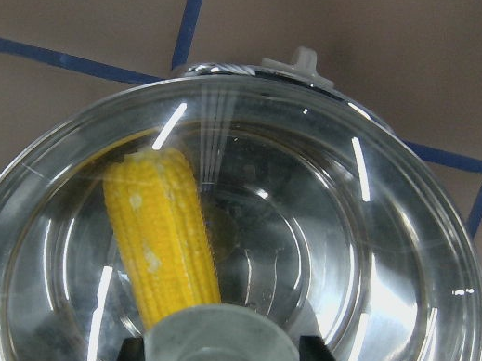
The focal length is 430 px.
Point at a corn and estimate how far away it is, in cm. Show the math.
Pixel: (151, 193)
Opposite edges: (119, 247), (202, 222)
Span in pixels = √((202 − 119)² + (247 − 222)²) = 87 px
Physical span ≈ 4.8 cm
Depth = focal length × physical span / span in pixels = 430 × 4.8 / 87 = 23.7 cm
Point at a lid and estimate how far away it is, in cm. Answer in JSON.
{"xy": [339, 239], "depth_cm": 26.5}
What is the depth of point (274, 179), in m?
0.270
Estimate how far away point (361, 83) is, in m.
0.306
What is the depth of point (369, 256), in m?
0.247
